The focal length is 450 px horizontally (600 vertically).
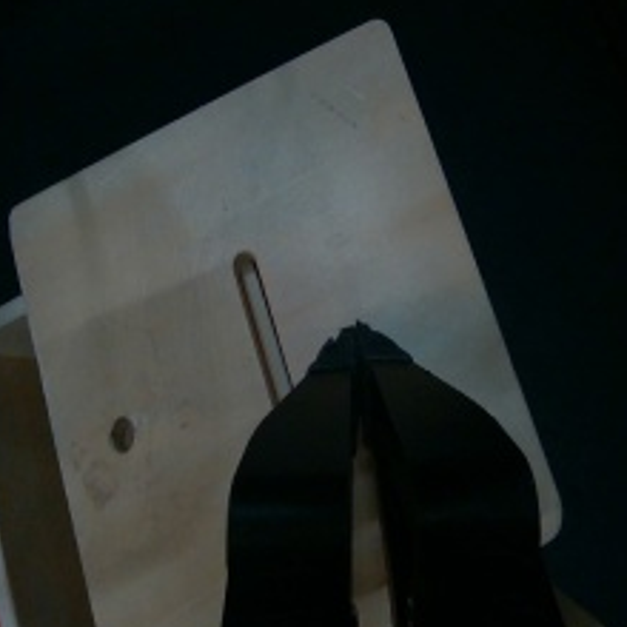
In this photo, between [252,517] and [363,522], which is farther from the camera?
[363,522]

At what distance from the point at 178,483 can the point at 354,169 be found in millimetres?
101

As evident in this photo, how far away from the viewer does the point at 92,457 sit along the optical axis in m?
0.152

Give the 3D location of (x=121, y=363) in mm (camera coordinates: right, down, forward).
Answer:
(-66, 13, 156)

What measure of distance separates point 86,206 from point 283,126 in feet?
0.247

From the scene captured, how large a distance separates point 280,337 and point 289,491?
81mm

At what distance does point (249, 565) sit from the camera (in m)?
0.072

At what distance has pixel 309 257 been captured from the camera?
0.157 metres

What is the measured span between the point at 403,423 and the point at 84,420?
0.377 ft

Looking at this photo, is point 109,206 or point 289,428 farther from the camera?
point 109,206

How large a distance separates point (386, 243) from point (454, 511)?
0.095m

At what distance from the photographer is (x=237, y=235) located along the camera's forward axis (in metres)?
0.160

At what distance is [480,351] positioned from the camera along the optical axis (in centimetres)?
14.9

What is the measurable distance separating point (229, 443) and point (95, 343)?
0.054 meters

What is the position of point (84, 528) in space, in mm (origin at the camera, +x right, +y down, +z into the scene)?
(-75, 53, 149)

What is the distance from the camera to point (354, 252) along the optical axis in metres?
0.156

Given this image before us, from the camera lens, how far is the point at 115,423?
153 mm

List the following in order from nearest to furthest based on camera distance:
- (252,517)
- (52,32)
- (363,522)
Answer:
(252,517) < (363,522) < (52,32)

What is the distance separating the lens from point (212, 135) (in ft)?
0.549

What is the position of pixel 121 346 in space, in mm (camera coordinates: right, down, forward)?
(-66, 8, 157)

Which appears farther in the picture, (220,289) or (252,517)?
(220,289)

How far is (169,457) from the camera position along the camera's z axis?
0.491ft

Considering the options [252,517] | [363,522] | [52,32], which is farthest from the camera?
[52,32]
